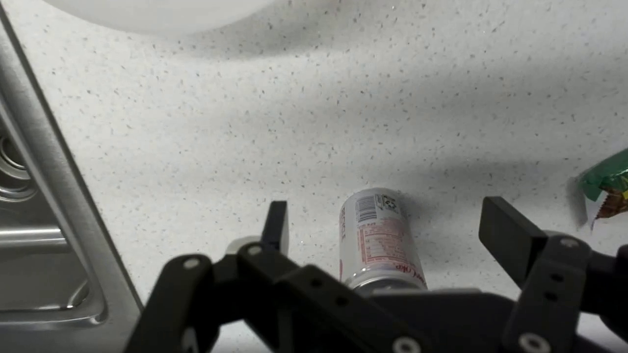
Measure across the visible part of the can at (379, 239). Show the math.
Actual size ≈ 5.2 cm
Opposite edges: (339, 241), (411, 238)
Apparent size = √((411 − 339)² + (241 − 238)²) = 72 px
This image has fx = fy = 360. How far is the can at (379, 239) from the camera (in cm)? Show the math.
Depth = focal length × actual size / apparent size = 360 × 5.2 / 72 = 26.0 cm
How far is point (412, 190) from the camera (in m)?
0.303
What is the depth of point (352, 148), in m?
0.287
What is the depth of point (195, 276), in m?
0.100
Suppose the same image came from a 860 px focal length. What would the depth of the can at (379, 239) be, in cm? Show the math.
Depth = focal length × actual size / apparent size = 860 × 5.2 / 72 = 62.1 cm
